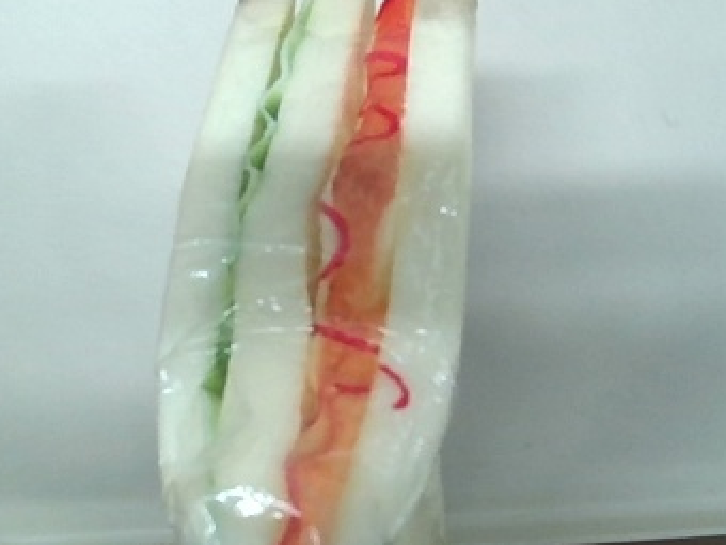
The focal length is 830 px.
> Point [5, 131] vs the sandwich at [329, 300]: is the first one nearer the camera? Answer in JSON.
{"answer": false}
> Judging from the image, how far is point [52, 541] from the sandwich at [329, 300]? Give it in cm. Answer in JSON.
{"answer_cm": 24.3}
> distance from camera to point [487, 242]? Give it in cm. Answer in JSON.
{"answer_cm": 29.4}
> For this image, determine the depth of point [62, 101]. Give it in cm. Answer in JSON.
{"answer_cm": 27.5}
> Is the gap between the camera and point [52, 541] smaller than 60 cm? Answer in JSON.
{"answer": true}
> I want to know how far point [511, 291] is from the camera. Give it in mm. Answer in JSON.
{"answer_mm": 299}
